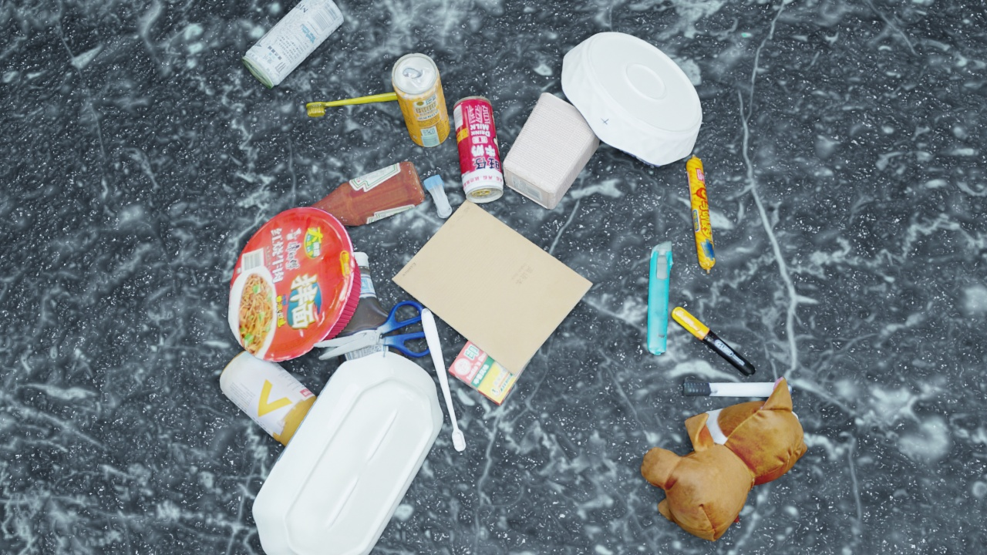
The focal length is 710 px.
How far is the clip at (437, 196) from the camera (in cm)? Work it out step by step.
Opposite edges: (429, 176), (449, 216)
Real size ≈ 5.9 cm
Size in the image = √((449 - 429)² + (216 - 176)²) = 45 px
Depth = focal length × real size / size in the image = 710 × 5.9 / 45 = 93.1 cm
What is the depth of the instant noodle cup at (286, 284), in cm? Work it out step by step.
Opposite edges: (292, 208), (292, 359)
Real size ≈ 18.6 cm
Size in the image = 359 - 208 = 151 px
Depth = focal length × real size / size in the image = 710 × 18.6 / 151 = 87.5 cm
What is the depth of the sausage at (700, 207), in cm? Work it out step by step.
Opposite edges: (693, 156), (708, 271)
Real size ≈ 15.1 cm
Size in the image = √((708 - 693)² + (271 - 156)²) = 116 px
Depth = focal length × real size / size in the image = 710 × 15.1 / 116 = 92.4 cm
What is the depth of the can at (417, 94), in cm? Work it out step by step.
Opposite edges: (410, 53), (430, 146)
Real size ≈ 12.3 cm
Size in the image = √((430 - 410)² + (146 - 53)²) = 95 px
Depth = focal length × real size / size in the image = 710 × 12.3 / 95 = 91.9 cm
